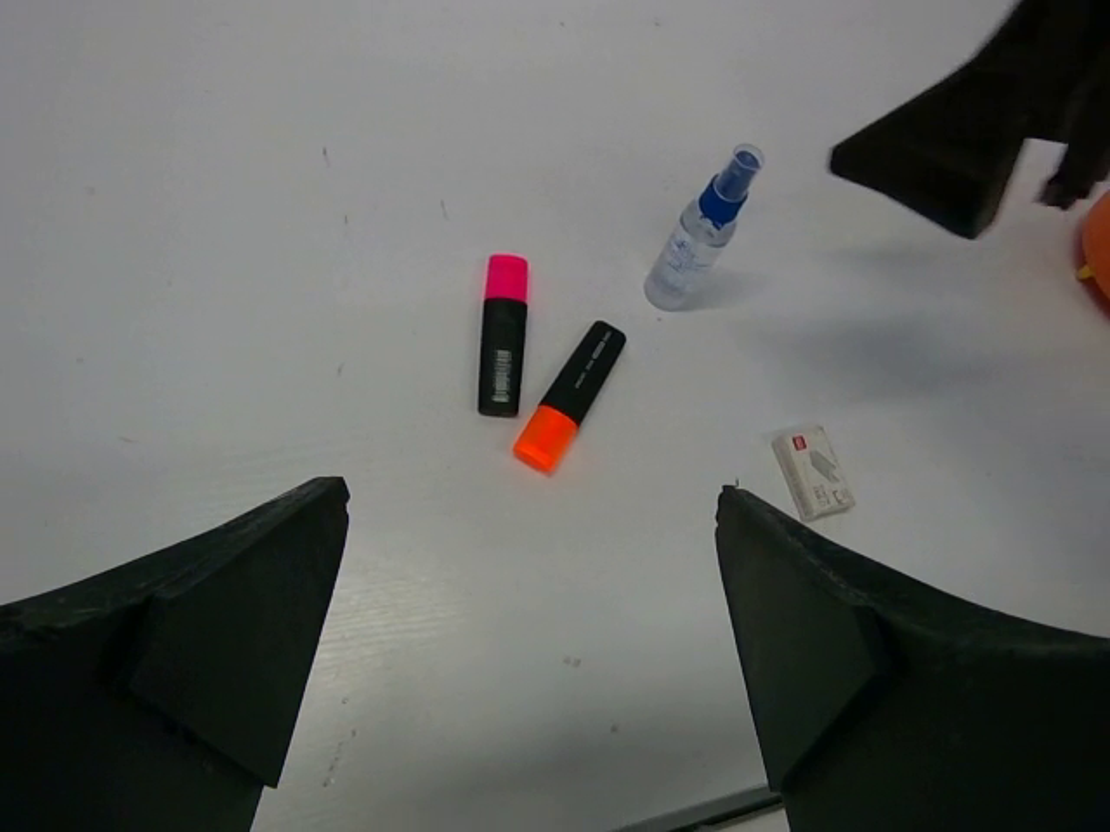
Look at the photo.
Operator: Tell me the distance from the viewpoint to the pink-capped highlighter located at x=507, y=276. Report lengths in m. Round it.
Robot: About 0.42 metres from the camera.
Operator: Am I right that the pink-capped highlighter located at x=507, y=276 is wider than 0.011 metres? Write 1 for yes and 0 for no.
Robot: 1
